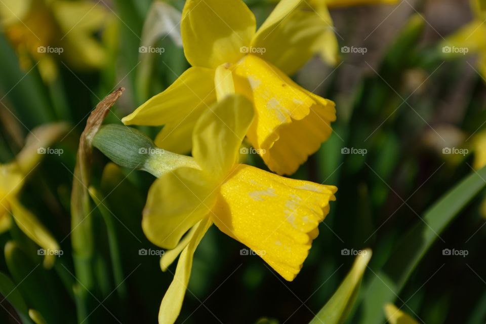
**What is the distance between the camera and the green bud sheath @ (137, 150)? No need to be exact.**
195 mm

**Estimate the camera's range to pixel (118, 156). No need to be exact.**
195 mm

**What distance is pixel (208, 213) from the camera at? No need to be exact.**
195 mm

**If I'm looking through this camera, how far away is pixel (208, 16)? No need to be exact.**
206 mm

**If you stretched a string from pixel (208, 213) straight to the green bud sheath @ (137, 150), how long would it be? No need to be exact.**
24 mm

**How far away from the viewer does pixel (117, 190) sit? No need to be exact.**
206 mm

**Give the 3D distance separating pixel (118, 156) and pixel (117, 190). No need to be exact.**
15 mm

